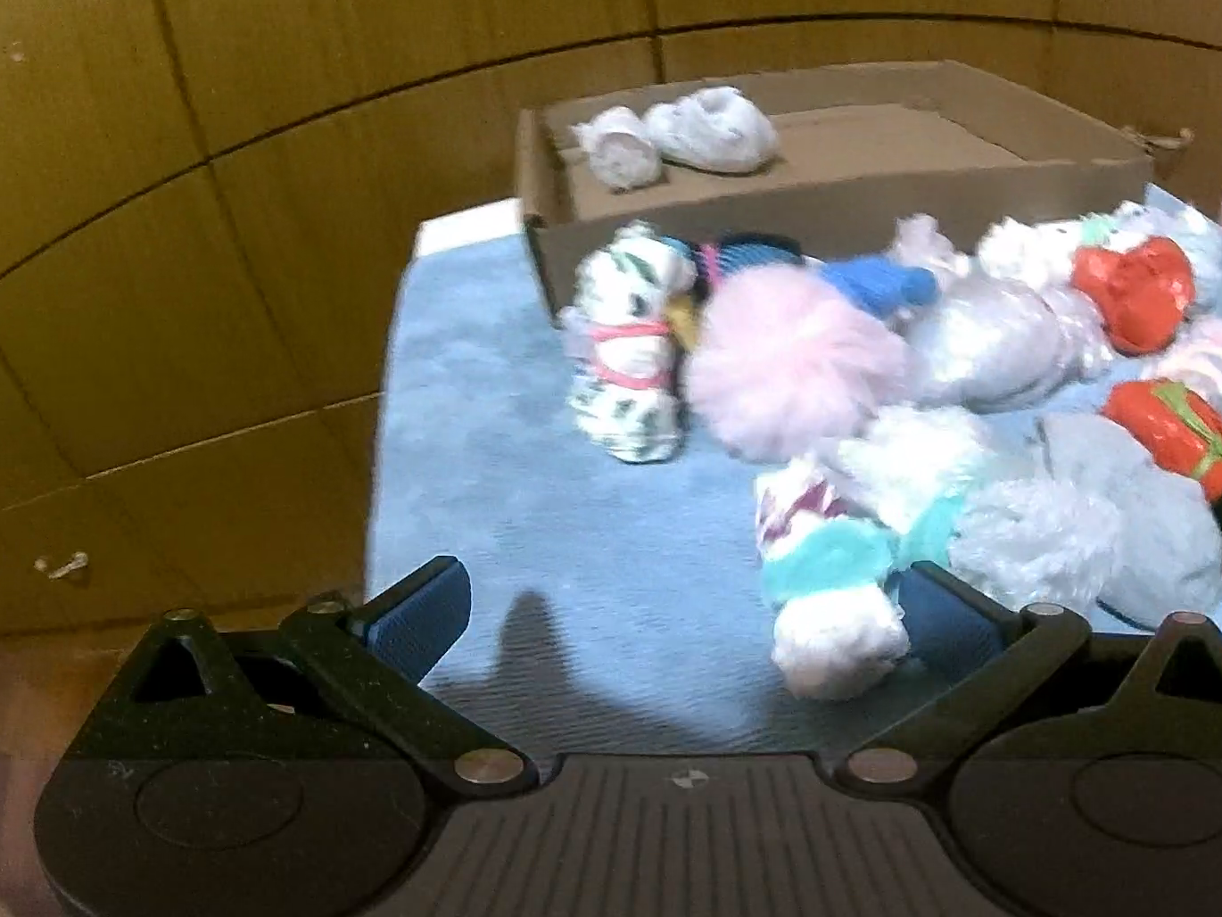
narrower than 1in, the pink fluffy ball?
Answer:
No
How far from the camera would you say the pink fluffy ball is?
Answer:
6.9in
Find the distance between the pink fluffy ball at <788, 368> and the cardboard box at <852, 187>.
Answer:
3.6in
